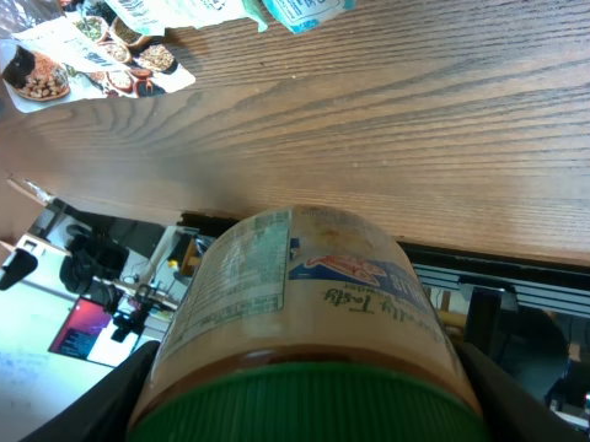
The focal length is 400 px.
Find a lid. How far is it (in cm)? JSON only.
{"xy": [291, 400], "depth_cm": 5.9}
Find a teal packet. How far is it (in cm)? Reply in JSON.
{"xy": [296, 20], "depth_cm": 11.4}
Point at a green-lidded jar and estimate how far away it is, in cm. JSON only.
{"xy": [307, 356], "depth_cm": 6.5}
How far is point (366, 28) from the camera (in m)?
0.176
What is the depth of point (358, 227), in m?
0.104
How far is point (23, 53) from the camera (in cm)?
26.6
